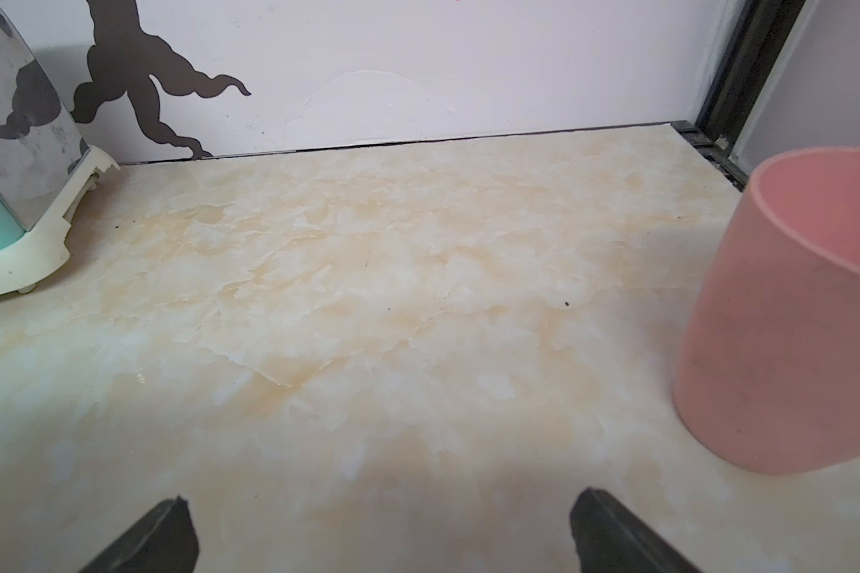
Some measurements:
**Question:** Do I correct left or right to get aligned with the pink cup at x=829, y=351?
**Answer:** Right

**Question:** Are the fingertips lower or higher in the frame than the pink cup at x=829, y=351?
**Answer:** Lower

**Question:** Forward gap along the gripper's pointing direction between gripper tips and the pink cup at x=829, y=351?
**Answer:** 40 millimeters

